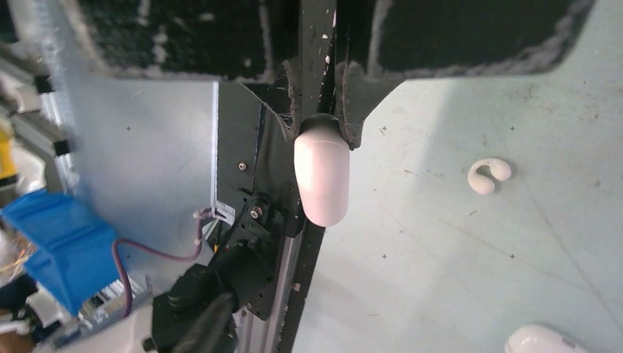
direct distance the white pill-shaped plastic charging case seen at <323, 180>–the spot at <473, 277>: 20.6 cm
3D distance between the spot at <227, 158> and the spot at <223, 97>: 7.2 cm
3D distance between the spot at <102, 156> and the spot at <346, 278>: 46.7 cm
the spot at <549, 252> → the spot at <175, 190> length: 43.4 cm
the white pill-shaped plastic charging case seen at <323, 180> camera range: 13.1 cm
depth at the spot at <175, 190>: 45.6 cm
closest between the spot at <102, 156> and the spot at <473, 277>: the spot at <473, 277>
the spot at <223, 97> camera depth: 33.2 cm
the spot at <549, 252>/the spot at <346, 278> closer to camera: the spot at <549, 252>
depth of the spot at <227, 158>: 36.6 cm
